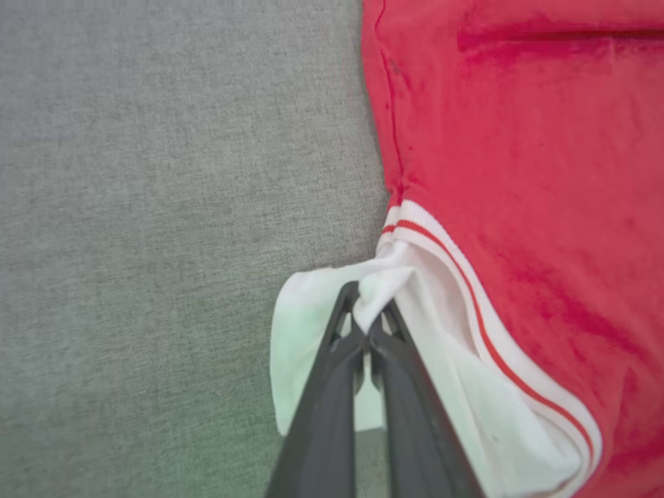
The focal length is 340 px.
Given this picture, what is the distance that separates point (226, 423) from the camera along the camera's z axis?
4.73 inches

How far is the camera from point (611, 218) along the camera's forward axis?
0.15m

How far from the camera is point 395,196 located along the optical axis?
140mm

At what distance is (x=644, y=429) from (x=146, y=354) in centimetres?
20.6

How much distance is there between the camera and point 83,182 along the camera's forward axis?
0.14 metres

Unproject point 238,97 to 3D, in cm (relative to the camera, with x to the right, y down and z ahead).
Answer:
(-4.1, -6.6, 15.1)

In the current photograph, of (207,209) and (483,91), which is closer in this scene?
(207,209)

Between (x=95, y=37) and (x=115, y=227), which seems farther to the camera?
(x=95, y=37)

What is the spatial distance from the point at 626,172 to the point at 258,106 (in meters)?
0.18

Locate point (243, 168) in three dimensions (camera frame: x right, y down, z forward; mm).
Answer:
(-36, -32, 141)

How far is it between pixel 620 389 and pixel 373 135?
156mm

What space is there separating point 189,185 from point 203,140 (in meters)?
0.02

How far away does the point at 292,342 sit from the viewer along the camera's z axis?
120mm

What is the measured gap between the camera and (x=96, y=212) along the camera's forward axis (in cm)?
13.3

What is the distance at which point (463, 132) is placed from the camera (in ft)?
0.51

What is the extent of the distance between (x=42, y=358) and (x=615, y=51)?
305 millimetres

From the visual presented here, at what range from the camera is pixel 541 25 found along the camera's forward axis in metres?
0.17

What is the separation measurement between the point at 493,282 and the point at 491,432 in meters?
0.06

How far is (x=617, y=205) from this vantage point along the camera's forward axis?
154 millimetres

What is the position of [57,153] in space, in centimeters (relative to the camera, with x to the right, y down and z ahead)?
(-10.8, -3.8, 14.0)
